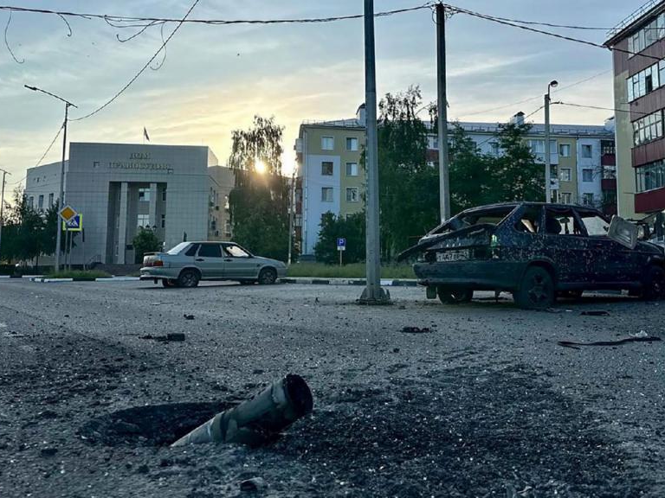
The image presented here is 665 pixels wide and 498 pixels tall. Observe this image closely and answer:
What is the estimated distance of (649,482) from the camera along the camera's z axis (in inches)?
63.5

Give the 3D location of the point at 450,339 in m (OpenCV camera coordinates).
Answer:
(1.04, 0.80, 4.75)

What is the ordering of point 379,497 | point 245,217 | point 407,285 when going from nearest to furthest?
point 379,497 < point 407,285 < point 245,217

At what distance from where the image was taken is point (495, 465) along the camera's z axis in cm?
179

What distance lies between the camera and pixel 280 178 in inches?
2022

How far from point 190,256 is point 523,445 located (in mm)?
16752

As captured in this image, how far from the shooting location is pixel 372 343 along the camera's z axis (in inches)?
180

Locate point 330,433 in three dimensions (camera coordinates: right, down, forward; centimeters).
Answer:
(-1, 73, 216)

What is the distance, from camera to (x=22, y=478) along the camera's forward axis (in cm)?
182

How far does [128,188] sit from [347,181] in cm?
2816

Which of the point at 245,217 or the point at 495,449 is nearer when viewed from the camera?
the point at 495,449

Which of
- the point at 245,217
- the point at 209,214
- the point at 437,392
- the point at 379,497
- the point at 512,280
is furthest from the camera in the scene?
the point at 209,214

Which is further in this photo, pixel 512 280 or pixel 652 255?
pixel 652 255

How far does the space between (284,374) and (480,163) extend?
27200mm

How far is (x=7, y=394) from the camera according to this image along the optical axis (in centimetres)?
296

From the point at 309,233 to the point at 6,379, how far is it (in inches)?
2076

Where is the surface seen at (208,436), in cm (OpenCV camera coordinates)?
(-46, 70, 208)

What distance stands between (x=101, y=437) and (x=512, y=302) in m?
7.70

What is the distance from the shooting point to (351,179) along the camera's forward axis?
5657 cm

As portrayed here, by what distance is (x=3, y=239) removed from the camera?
5801 centimetres

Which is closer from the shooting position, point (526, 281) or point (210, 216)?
point (526, 281)

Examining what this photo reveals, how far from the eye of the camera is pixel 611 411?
240cm

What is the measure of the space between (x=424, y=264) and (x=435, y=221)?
2427 centimetres
